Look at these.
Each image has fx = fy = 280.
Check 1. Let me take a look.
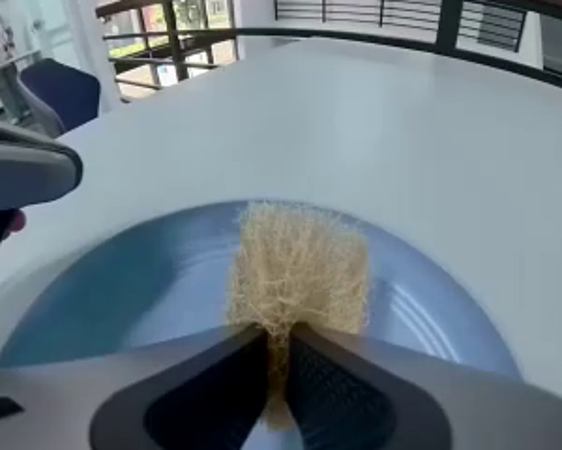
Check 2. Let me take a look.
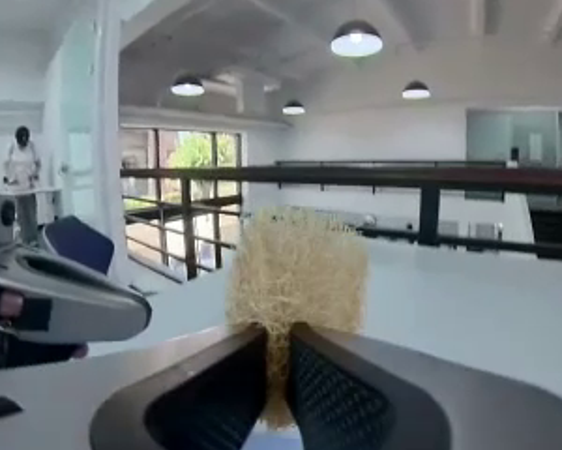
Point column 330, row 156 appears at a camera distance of 7.08 m.
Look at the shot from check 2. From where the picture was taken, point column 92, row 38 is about 1.69 m away.
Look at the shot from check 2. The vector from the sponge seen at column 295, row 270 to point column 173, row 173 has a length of 1.75 m.
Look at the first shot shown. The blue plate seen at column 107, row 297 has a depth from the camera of 0.16 m.
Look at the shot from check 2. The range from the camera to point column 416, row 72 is 5.35 m.
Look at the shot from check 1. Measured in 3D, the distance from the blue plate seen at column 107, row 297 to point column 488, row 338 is 0.21 m.
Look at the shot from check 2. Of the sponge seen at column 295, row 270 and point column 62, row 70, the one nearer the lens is the sponge seen at column 295, row 270.
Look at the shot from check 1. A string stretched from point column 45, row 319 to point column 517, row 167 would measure 0.43 m.
